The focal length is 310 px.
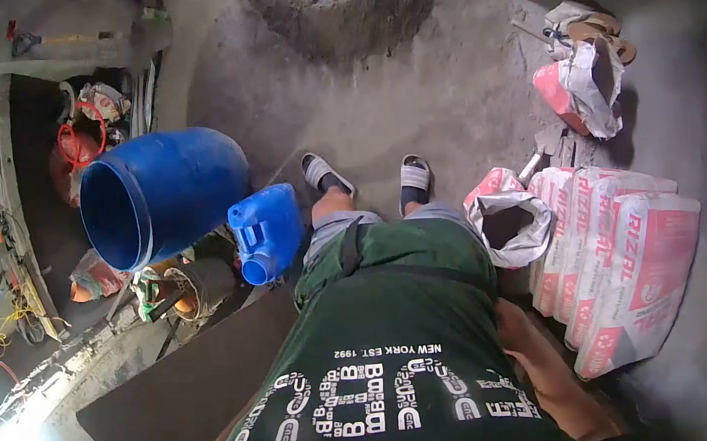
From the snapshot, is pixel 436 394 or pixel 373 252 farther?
pixel 373 252

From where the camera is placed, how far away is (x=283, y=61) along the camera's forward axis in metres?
1.208

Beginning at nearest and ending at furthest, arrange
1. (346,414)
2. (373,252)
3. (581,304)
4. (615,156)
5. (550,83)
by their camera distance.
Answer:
(346,414) → (373,252) → (581,304) → (550,83) → (615,156)

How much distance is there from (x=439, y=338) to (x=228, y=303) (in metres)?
1.558

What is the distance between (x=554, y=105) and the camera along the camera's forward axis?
97.5 cm

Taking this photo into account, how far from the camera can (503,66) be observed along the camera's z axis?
1060 millimetres

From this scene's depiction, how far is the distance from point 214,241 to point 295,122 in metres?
0.784

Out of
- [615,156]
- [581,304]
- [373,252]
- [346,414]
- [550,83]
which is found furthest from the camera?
[615,156]

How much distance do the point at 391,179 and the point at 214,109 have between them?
0.960m

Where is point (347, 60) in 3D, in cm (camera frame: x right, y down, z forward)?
(-2.9, -66.9, 115.3)

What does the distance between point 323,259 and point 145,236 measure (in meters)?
0.626

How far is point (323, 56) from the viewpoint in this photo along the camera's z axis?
45.79 inches

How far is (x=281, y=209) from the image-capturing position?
1199 mm

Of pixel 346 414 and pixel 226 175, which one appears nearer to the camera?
pixel 346 414

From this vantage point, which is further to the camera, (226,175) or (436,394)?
(226,175)

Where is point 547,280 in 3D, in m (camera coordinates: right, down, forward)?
(0.709, 0.231, 0.943)

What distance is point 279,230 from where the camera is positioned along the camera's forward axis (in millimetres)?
1159

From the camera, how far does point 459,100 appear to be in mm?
1142

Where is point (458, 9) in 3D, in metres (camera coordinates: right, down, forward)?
(0.440, -0.888, 0.999)

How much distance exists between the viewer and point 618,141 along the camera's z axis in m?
0.977

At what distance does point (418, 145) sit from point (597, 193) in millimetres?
766

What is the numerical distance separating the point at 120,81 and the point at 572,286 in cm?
236.5

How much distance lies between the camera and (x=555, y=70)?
881 mm
